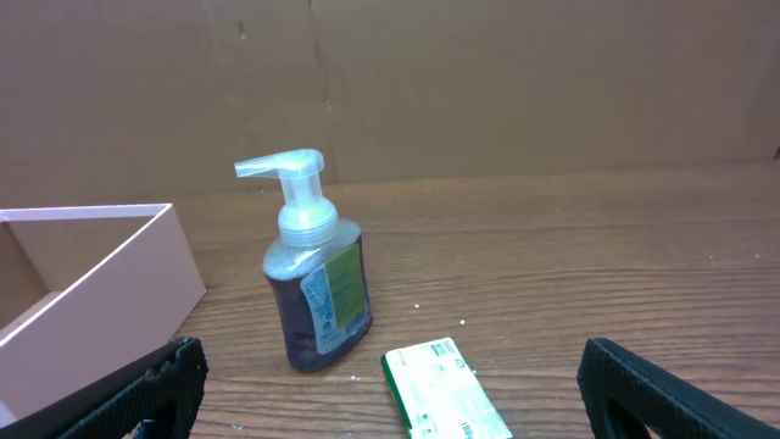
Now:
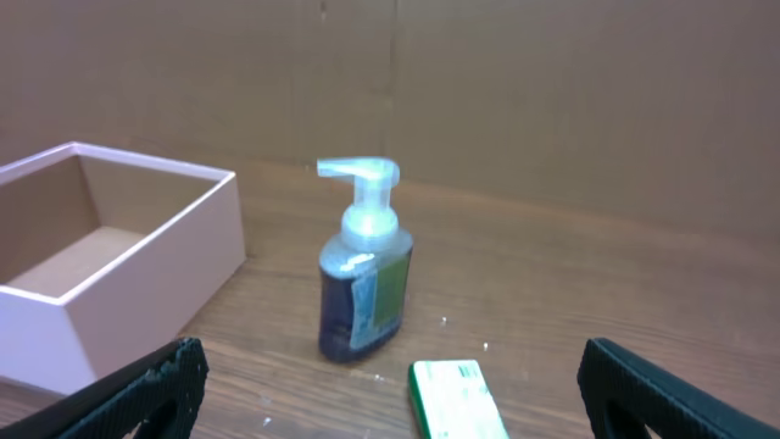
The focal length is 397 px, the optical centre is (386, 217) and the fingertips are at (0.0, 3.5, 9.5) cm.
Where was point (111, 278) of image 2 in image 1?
[43, 322]
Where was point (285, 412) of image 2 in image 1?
[259, 435]
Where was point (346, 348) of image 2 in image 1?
[315, 355]
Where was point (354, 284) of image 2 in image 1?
[302, 283]
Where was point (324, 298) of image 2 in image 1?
[280, 305]
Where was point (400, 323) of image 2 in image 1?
[371, 319]
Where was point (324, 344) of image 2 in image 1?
[291, 356]
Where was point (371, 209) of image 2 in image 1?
[304, 203]
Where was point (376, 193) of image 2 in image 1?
[304, 184]
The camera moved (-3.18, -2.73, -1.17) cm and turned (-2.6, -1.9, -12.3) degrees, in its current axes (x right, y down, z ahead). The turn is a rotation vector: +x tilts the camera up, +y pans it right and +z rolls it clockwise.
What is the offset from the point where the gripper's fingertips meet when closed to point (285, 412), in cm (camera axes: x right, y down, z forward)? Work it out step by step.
In image 1: (259, 435)
Lens distortion: small
Corrected for the turn = (259, 435) rotated by (2.6, 1.9, 12.3) degrees = (236, 381)
Shift in x = 236 − 285 = -49 px
Pixels from centre = 236 − 386 = -150 px
Depth = (focal length × move right − pixels from centre × move ahead) ÷ shift = (397 × (-3.18) − (-150) × (-1.17)) ÷ (-49) = (-1262.46 − 175.5) ÷ (-49) = -1437.96 ÷ (-49) = 29.3 cm
Right of the camera ≈ -7.5 cm
Down from the camera ≈ 14.6 cm
From the fingertips = (right, down, depth) − fingertips = (-7.5, 14.6, 29.3) − (0.0, 3.5, 9.5) = (-7.5, 11.1, 19.8) cm
If I closed now, would that point be between the fingertips? no
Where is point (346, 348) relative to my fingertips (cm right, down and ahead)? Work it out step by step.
In image 1: (315, 355)
Lens distortion: small
Corrected for the turn = (315, 355) rotated by (2.6, 1.9, 12.3) degrees = (304, 318)
Shift in x = 304 − 346 = -42 px
Pixels from centre = 304 − 386 = -82 px
Depth = (focal length × move right − pixels from centre × move ahead) ÷ shift = (397 × (-3.18) − (-82) × (-1.17)) ÷ (-42) = (-1262.46 − 95.94) ÷ (-42) = -1358.4 ÷ (-42) = 32.3 cm
Right of the camera = (x − centre x) × depth ÷ focal length = (346 − 386) × 32.3 ÷ 397 = -3.3 cm
Down from the camera = (y − centre y) × depth ÷ focal length = (348 − 217) × 32.3 ÷ 397 = 10.7 cm
From the fingertips = (right, down, depth) − fingertips = (-3.3, 10.7, 32.3) − (0.0, 3.5, 9.5) = (-3.3, 7.2, 22.8) cm
If I closed now, would that point be between the fingertips? no
